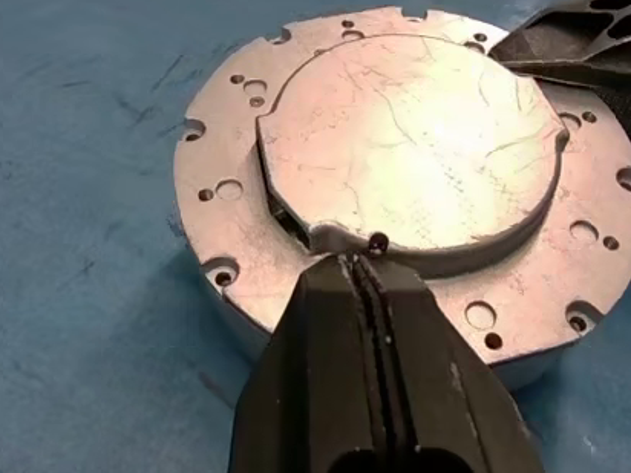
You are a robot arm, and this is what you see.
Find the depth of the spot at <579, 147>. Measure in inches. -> 5.1 in or so.
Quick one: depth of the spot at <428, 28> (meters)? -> Somewhere near 0.149 m.
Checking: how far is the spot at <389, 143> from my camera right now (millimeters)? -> Somewhere near 120 mm.
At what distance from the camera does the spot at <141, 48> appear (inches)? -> That's 9.3 in.
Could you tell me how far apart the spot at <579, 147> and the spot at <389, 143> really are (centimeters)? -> 4.3 cm
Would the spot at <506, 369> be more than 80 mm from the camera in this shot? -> yes
